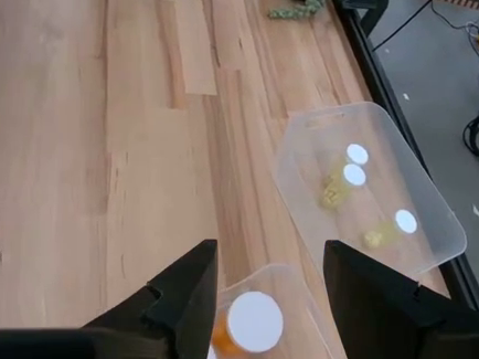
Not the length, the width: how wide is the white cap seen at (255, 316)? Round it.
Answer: 4 cm
